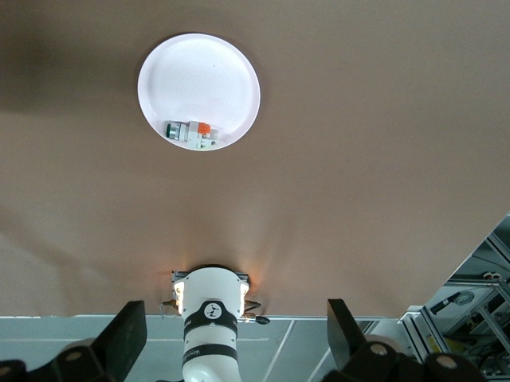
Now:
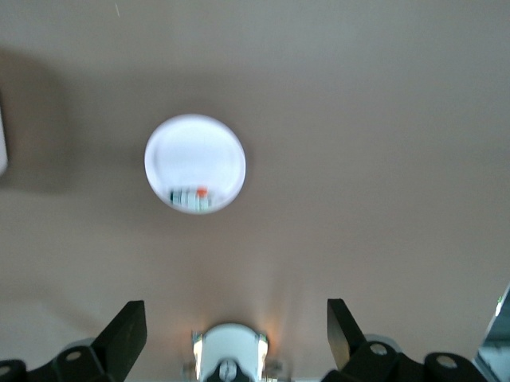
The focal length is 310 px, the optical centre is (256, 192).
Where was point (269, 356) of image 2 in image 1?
[247, 294]
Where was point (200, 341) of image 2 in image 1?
[181, 279]
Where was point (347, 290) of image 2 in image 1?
[334, 241]
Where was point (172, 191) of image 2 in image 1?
[169, 123]
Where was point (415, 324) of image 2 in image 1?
[387, 274]
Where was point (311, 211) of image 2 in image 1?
[318, 161]
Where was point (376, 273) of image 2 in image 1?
[365, 227]
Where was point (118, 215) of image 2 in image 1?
[99, 144]
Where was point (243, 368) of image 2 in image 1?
[227, 310]
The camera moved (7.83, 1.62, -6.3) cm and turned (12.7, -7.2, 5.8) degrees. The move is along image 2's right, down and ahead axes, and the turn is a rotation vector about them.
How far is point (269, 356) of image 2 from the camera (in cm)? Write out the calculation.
Match in image 1: (247, 294)
Lens distortion: small
Corrected for the turn = (247, 294) rotated by (-12.7, 7.2, -5.8) degrees = (303, 377)
Disparity in x = 303 − 269 = 34 px
Pixels from centre = 303 − 256 = 47 px
Depth = (focal length × move right − pixels from centre × move ahead) / disparity = (310 × 7.83 − 47 × (-6.3)) / 34 = (2427.3 − (-296.1)) / 34 = 2723.4 / 34 = 80.1 cm
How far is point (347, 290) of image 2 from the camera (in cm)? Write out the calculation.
Match in image 1: (334, 241)
Lens distortion: small
Corrected for the turn = (334, 241) rotated by (-12.7, 7.2, -5.8) degrees = (392, 308)
Disparity in x = 392 − 347 = 45 px
Pixels from centre = 392 − 256 = 136 px
Depth = (focal length × move right − pixels from centre × move ahead) / disparity = (310 × 7.83 − 136 × (-6.3)) / 45 = (2427.3 − (-856.8)) / 45 = 3284.1 / 45 = 73.0 cm
